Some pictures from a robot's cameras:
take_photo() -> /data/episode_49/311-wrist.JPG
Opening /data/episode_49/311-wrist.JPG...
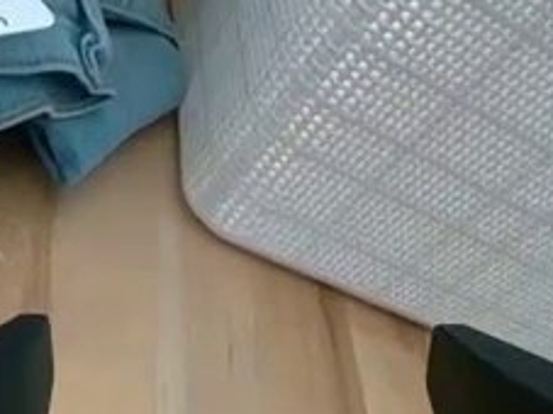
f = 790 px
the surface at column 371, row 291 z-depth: 0.328 metres
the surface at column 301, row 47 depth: 0.255 metres
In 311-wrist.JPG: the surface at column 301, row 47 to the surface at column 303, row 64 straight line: 0.005 metres
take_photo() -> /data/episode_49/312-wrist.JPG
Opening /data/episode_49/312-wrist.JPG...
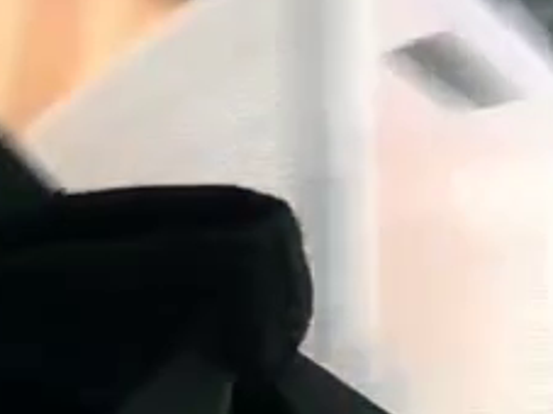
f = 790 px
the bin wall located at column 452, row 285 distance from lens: 0.518 metres
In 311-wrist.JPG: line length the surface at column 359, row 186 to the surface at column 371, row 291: 0.060 metres
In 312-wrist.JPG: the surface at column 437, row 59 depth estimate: 0.389 metres
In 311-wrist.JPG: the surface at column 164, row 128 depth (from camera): 0.331 metres
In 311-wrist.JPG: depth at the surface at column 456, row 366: 0.102 metres
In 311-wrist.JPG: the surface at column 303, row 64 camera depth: 0.255 metres
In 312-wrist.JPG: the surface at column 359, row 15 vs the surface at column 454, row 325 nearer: the surface at column 359, row 15
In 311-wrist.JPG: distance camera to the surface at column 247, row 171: 0.281 metres
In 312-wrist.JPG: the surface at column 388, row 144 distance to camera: 0.460 metres
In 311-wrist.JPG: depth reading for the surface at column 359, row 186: 0.285 metres
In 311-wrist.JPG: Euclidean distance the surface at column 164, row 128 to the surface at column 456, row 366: 0.246 metres
